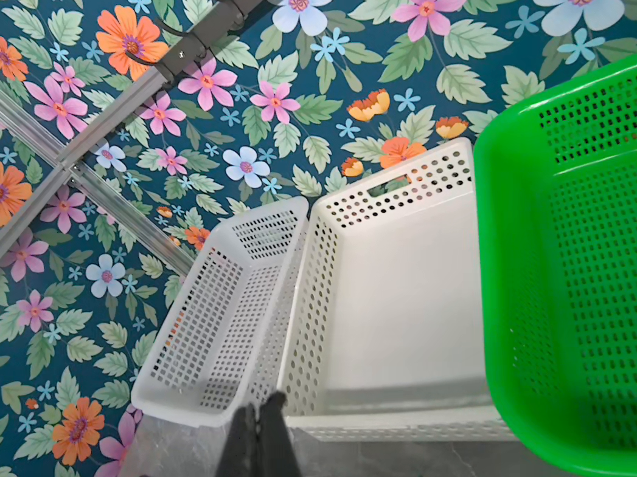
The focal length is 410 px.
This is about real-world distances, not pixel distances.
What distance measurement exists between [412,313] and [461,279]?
72 mm

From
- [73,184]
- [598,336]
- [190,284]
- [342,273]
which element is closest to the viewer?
[598,336]

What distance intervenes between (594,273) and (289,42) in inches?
16.26

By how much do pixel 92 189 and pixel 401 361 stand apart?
2.292 feet

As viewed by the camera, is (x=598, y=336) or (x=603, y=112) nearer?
(x=598, y=336)

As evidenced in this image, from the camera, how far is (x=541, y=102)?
0.503 meters

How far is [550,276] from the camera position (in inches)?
19.03

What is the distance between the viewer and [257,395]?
521 mm

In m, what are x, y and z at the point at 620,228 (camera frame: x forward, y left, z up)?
(0.479, -0.299, 0.014)

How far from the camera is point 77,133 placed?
724 mm

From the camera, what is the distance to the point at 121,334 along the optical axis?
2.795ft

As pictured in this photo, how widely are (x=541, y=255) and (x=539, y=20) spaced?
0.234 meters

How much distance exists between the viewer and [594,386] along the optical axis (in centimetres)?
41.4

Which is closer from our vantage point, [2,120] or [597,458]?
[597,458]

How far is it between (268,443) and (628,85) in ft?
1.759

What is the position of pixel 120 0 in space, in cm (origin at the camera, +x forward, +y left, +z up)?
(50.4, 27.4, 31.0)

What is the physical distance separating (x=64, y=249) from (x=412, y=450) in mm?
718

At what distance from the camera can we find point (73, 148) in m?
0.737

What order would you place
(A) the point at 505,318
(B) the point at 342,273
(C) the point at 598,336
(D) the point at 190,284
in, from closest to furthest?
1. (A) the point at 505,318
2. (C) the point at 598,336
3. (B) the point at 342,273
4. (D) the point at 190,284

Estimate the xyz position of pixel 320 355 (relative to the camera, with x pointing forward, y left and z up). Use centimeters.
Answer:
(57.7, 0.2, -14.4)

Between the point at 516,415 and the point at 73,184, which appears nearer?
the point at 516,415

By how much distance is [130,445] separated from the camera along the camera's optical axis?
32.35 inches

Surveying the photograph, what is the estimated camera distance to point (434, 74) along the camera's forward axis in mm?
526
